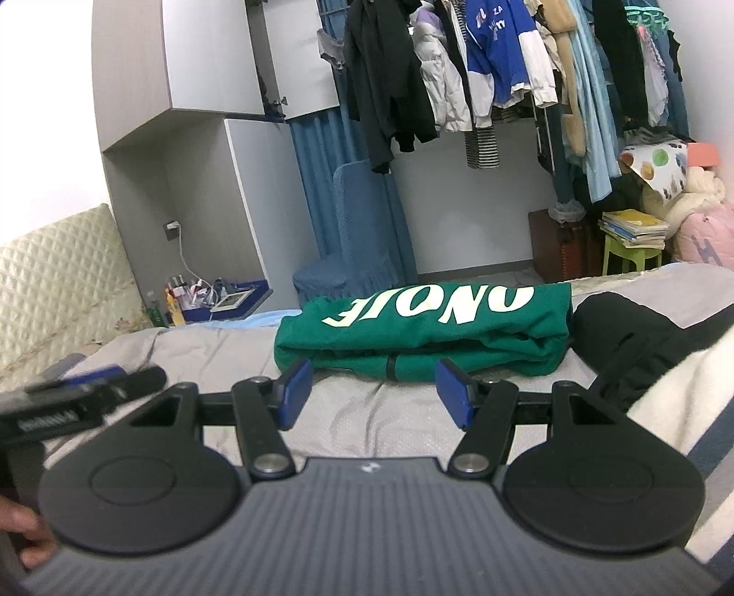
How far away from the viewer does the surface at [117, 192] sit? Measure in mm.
Roughly 1241 millimeters.
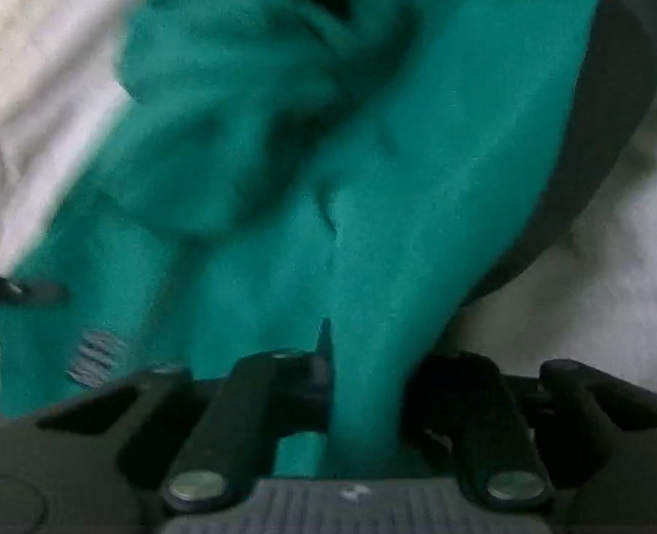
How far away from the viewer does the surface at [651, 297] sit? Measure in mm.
Roughly 168 millimeters.
